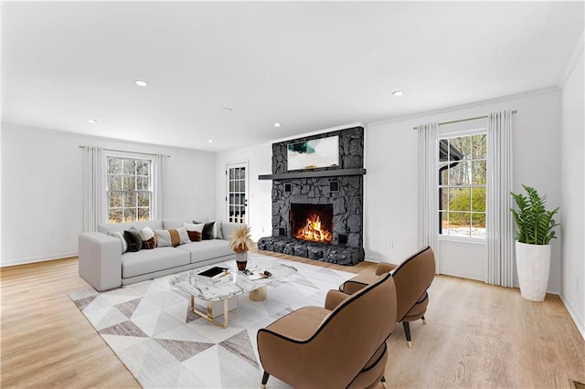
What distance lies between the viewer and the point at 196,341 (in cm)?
239

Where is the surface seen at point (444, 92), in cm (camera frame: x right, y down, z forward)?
(198, -132, 353)

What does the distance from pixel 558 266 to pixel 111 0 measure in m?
5.33

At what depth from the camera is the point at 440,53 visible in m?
2.54

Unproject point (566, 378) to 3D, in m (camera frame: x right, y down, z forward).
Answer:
(1.93, 1.30, 1.92)

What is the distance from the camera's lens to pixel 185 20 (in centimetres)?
204

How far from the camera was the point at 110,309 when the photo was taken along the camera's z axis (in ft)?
9.93

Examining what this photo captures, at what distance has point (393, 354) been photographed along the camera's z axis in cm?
220

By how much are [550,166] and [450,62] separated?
84.7 inches

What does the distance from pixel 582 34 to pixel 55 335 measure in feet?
17.5

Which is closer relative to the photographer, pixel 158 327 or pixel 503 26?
pixel 503 26

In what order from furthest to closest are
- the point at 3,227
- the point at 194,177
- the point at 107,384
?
the point at 194,177 → the point at 3,227 → the point at 107,384

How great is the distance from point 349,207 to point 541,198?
9.02ft

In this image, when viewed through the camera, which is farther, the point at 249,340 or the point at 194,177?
the point at 194,177

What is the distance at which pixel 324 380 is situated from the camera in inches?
54.9

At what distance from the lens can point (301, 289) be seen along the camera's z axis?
11.9 ft

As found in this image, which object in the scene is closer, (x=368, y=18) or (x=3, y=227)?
(x=368, y=18)

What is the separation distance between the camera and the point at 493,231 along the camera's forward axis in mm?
3836

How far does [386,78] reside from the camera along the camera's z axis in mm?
3100

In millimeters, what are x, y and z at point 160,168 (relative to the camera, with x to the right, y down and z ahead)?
(-3360, -663, 6910)

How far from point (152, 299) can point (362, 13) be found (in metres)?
3.65

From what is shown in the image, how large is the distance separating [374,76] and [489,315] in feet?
9.42

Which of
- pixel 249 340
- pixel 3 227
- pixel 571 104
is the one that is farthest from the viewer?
pixel 3 227
